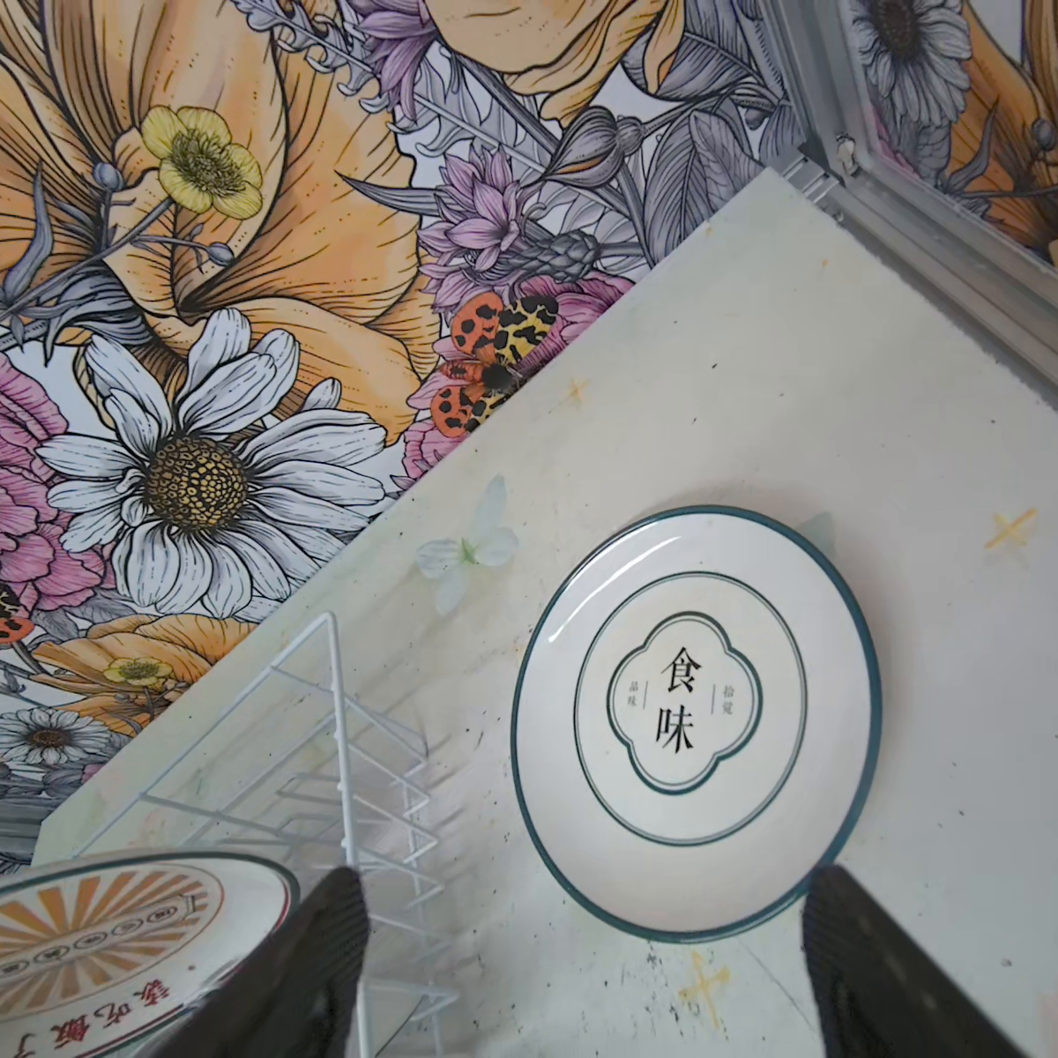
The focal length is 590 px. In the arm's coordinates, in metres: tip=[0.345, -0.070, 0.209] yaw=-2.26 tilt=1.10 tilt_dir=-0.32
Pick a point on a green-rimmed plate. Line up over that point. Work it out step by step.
Green-rimmed plate: at (696, 724)
Going straight down, the gripper lands at: (865, 907)
Offset right in the picture ≈ -0.063 m
Offset up in the picture ≈ 0.076 m
Picture right, in the arm's axes = (cos(yaw), sin(yaw)) = (cos(-2.26), sin(-2.26)) = (-0.636, -0.772)
Picture up, in the arm's axes = (-sin(yaw), cos(yaw)) = (0.772, -0.636)
Move = offset right · picture right + offset up · picture up = -0.063 · (-0.636, -0.772) + 0.076 · (0.772, -0.636) = (0.099, 0.000) m
Goal = tip + move = (0.345, -0.070) + (0.099, 0.000) = (0.444, -0.070) m
Distance to move = √(0.099² + 0.000²) = 0.099 m
Lined up to begin with (within 0.02 m)? 0.099 ≥ 0.02, so no
